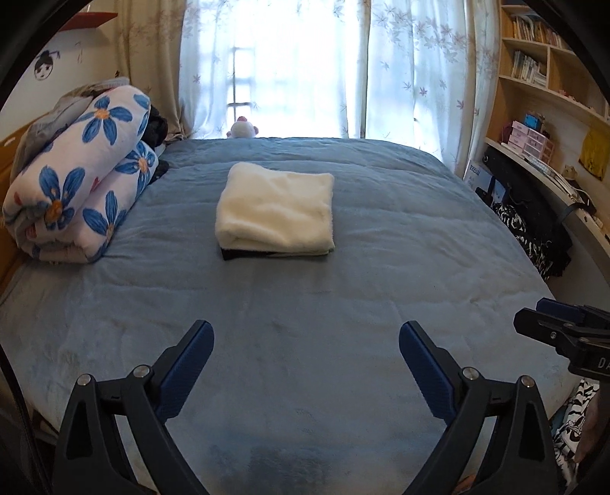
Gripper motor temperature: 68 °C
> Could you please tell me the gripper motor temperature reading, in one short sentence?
The gripper motor temperature is 68 °C.
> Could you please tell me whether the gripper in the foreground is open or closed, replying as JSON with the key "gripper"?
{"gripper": "open"}
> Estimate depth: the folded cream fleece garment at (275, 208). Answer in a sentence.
That's 0.55 m.
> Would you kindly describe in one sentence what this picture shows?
The picture shows a bedroom where a folded cream cloth lies on a blue-covered bed in front of a bright curtained window, with gripper fingers in the foreground.
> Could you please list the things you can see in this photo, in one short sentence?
I can see a bed with a blue cover, a folded cream cloth, floral bedding, a small plush toy, curtains, shelves with books and black gripper fingers.
